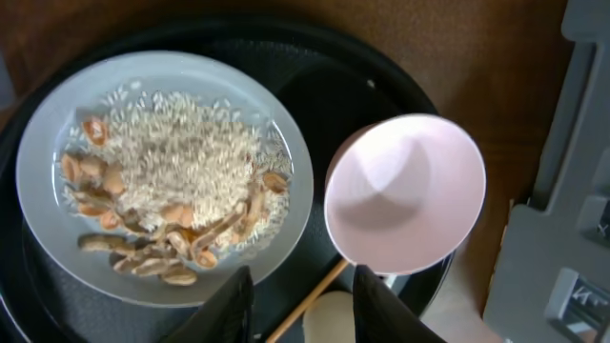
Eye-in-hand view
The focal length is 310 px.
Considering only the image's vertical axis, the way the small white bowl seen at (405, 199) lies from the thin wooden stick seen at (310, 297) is up.
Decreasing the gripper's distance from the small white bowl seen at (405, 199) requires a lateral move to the right.
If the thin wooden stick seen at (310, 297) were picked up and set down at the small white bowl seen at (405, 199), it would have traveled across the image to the right.
